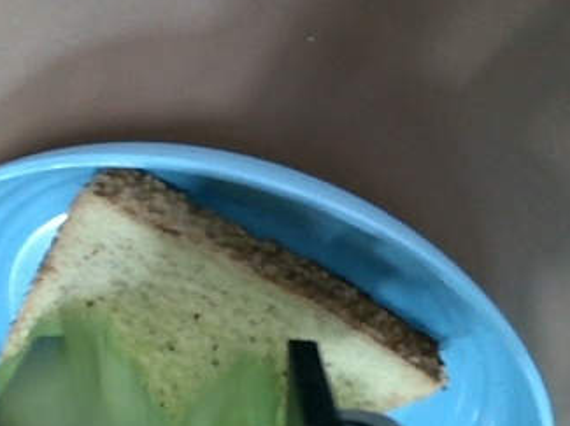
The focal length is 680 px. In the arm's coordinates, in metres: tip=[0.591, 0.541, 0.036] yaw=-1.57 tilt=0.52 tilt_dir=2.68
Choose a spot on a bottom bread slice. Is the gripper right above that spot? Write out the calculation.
Bottom bread slice: at (221, 311)
Where the gripper would land: (202, 306)
Error right in the image ≈ 0.005 m
Error up in the image ≈ 0.000 m
Image right, in the arm's axes = (cos(yaw), sin(yaw)) = (cos(-1.57), sin(-1.57)) = (0.001, -1.000)
Image up, in the arm's axes = (-sin(yaw), cos(yaw)) = (1.000, 0.001)
Move = error right · image right + error up · image up = 0.005 · (0.001, -1.000) + 0.000 · (1.000, 0.001) = (0.000, -0.005) m
New position = tip + move = (0.591, 0.541) + (0.000, -0.005) = (0.591, 0.536) m
Length of the move = √(0.000² + (-0.005)²) = 0.005 m
Lined up (within 0.02 m)? 0.005 < 0.02, so yes
